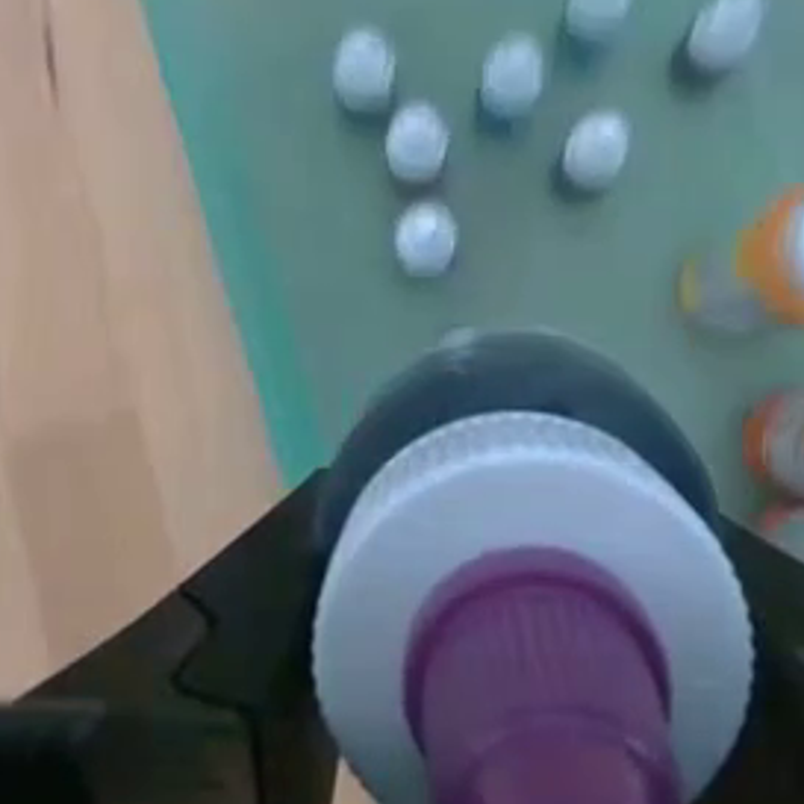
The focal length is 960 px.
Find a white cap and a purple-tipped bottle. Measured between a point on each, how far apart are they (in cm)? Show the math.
White cap: at (366, 57), depth ≈ 31.0 cm
Purple-tipped bottle: at (537, 681), depth ≈ 5.6 cm
Offset across the image ≈ 12.3 cm
Depth offset = 31.0 - 5.6 = 25.4 cm
Straight-line distance = sqrt(offset across the image^2 + depth offset^2) = sqrt(12.3^2 + 25.4^2) = 28.2 cm
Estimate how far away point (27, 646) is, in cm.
31.9
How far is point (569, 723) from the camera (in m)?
0.053
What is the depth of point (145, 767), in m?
0.047
